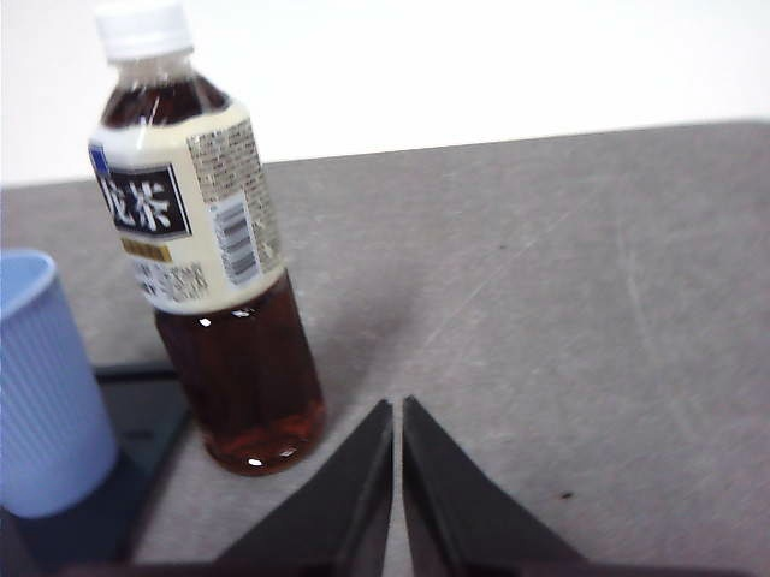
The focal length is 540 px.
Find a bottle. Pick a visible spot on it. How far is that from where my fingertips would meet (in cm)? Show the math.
Where the fingertips would meet: at (399, 417), depth ≈ 12.3 cm
Bottle: at (172, 149), depth ≈ 18.0 cm
Forward = object depth − fingertip depth = 18.0 − 12.3 = 5.7 cm
Right of the fingertips ≈ -7.4 cm
Down from the fingertips ≈ -7.5 cm
Straight-line distance = √(forward² + right² + down²) = √(5.7² + (-7.4)² + (-7.5)²) = 12.0 cm
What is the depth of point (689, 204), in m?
0.475
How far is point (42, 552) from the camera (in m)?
0.242
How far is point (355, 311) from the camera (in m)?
0.388
